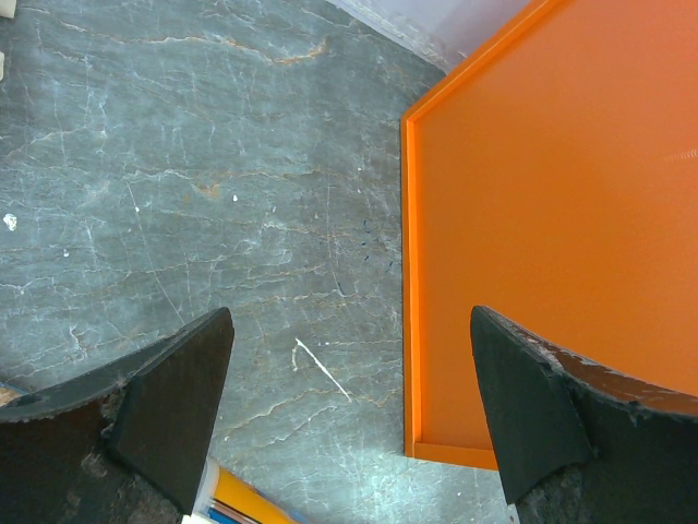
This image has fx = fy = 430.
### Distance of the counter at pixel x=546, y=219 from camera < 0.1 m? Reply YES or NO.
NO

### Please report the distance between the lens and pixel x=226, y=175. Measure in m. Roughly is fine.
0.34 m

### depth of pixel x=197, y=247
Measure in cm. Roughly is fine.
31 cm

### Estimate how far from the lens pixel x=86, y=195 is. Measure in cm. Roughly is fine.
28 cm

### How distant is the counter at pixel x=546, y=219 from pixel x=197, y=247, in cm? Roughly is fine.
25 cm

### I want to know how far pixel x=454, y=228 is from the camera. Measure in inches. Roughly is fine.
15 in

